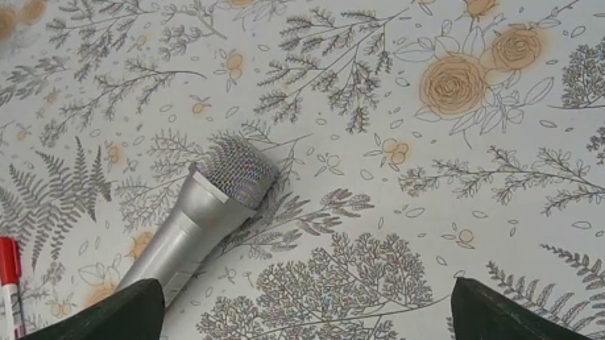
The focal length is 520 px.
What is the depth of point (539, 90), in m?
0.291
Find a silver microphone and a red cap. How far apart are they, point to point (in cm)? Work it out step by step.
Silver microphone: pixel (224, 187), depth ≈ 30.0 cm
Red cap: pixel (4, 244), depth ≈ 40.5 cm
Gap across the image ≈ 19.5 cm
Depth gap = 40.5 - 30.0 = 10.5 cm
Distance = sqrt(gap across the image^2 + depth gap^2) = sqrt(19.5^2 + 10.5^2) = 22.1 cm
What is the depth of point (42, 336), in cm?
9.9
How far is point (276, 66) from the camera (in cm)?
35.9
